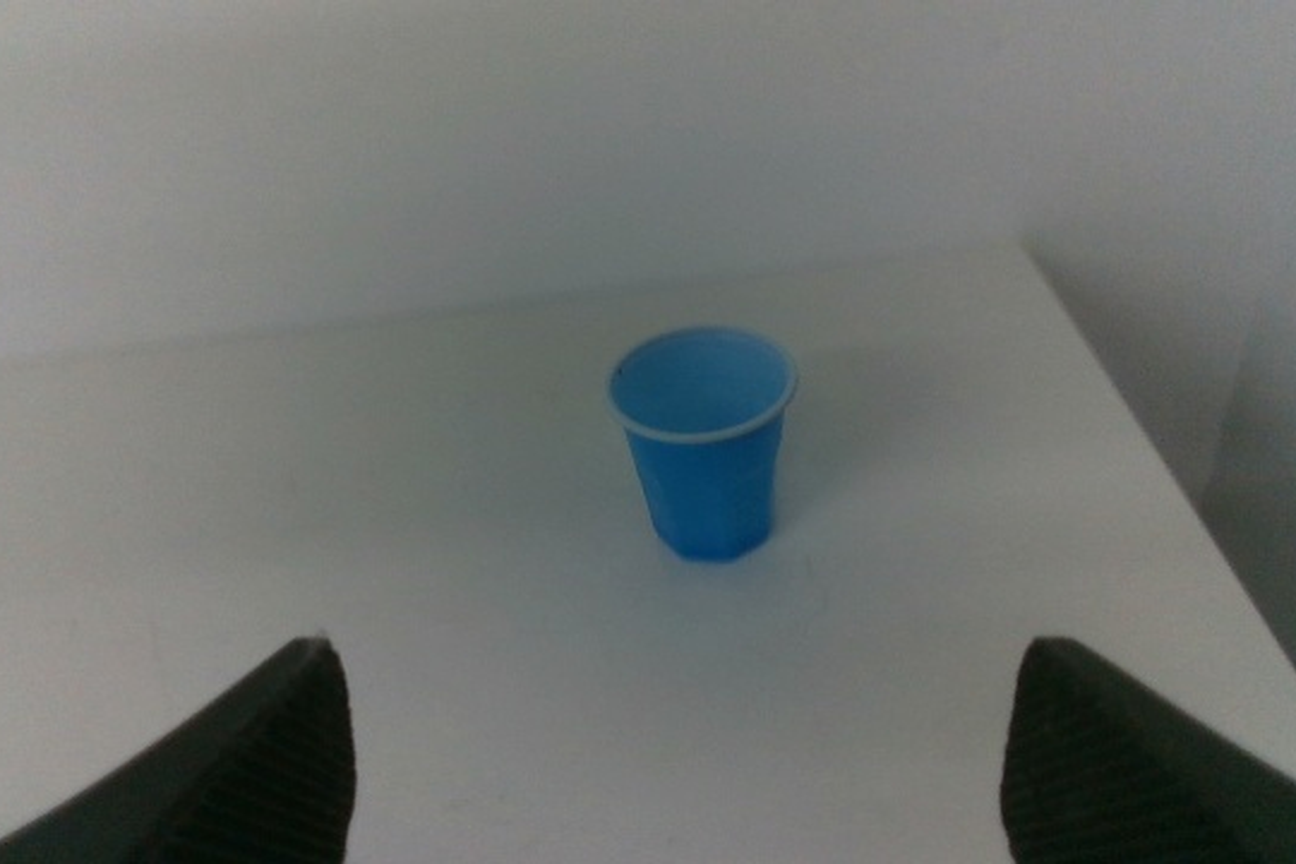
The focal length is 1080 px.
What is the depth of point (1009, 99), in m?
0.556
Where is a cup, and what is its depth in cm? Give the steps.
Location: (704, 382)
Endpoints: (674, 548), (712, 326)
Size in pixels = √((712 - 674)² + (548 - 326)²) = 225 px
Real size ≈ 8.9 cm
Distance from the camera = focal length · real size / size in pixels = 1080 · 8.9 / 225 = 42.7 cm
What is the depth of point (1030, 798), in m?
0.112
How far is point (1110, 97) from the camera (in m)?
0.556
